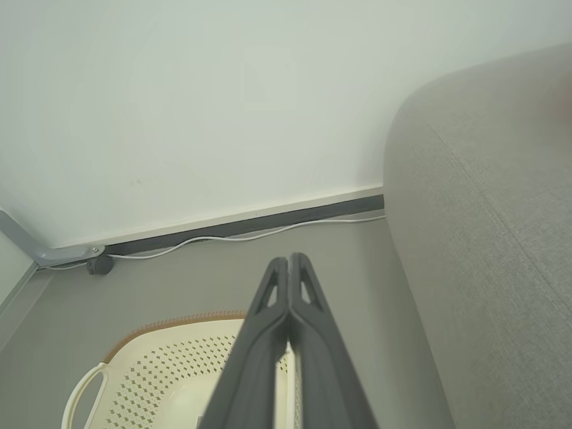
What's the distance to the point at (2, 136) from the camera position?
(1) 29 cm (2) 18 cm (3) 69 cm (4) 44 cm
(3) 69 cm
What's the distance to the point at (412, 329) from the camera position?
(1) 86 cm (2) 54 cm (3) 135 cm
(2) 54 cm
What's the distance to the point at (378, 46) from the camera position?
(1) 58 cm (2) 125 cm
(1) 58 cm
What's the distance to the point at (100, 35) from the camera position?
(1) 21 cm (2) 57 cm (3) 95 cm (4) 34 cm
(2) 57 cm
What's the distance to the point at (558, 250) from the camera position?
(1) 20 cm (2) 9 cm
(1) 20 cm
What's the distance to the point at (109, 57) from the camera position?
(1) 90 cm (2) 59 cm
(2) 59 cm
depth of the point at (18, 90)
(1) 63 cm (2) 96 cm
(1) 63 cm
